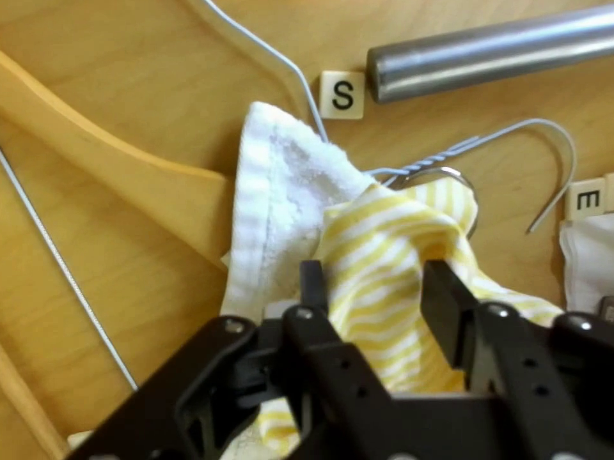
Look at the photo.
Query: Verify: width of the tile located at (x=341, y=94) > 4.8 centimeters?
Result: No
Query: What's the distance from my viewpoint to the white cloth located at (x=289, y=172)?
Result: 19.3 centimeters
